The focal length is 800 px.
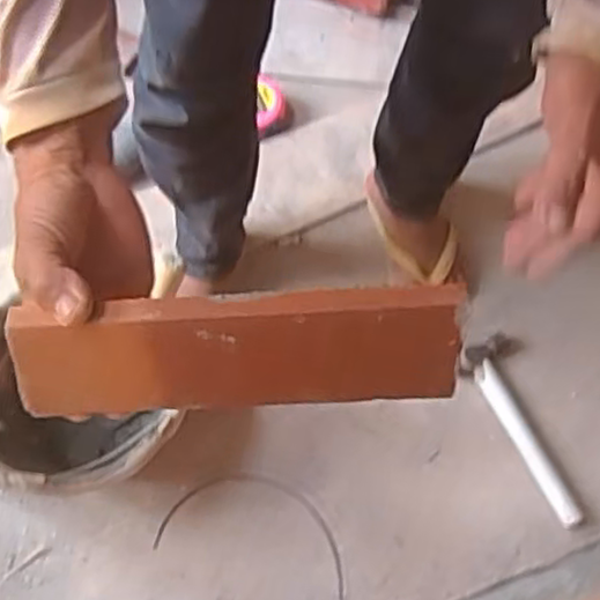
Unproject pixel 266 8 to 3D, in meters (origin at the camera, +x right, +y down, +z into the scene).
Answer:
(-0.031, -0.248, 0.702)

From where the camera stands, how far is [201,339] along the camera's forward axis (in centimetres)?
40.5

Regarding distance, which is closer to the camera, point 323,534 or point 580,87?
point 580,87

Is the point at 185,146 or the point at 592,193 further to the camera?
the point at 185,146

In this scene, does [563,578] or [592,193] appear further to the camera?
[563,578]

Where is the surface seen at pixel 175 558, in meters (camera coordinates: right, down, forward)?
(-0.152, 0.313, 0.936)

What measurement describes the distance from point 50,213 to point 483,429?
751mm

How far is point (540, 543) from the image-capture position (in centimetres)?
99.1

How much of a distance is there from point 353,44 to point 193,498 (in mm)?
739

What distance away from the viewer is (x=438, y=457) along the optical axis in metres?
1.024

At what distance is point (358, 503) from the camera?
0.988 meters

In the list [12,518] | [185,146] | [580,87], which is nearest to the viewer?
[580,87]

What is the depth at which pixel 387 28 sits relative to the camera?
1289 mm

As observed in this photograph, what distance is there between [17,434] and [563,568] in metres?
0.675

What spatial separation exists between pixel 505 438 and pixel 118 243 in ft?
2.365

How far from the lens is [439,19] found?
2.552 ft

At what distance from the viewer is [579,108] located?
0.427m

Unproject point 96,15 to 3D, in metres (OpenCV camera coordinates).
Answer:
(-0.116, -0.159, 0.454)

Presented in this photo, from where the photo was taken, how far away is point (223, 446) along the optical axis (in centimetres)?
99.7

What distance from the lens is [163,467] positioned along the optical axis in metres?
0.982

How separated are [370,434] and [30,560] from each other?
17.56 inches

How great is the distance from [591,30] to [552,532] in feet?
2.386

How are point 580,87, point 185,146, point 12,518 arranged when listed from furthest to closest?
point 12,518
point 185,146
point 580,87
